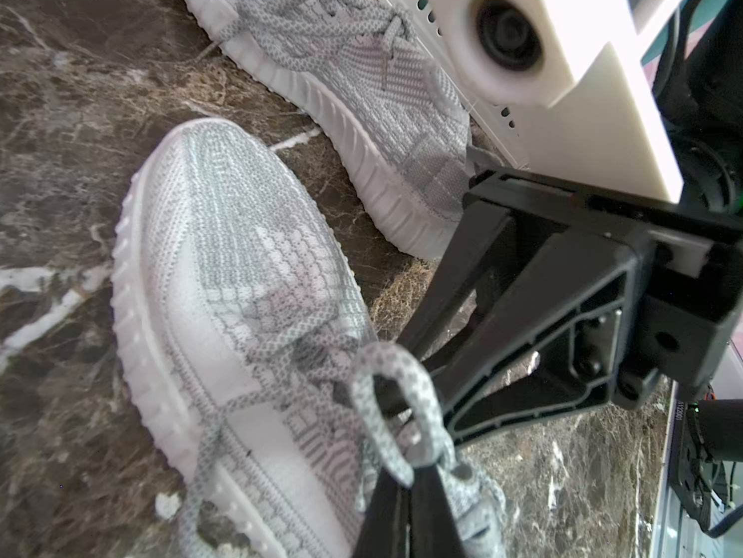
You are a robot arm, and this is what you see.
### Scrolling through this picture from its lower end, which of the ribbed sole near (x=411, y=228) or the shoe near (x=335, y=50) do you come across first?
the ribbed sole

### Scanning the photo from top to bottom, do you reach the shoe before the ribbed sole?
yes

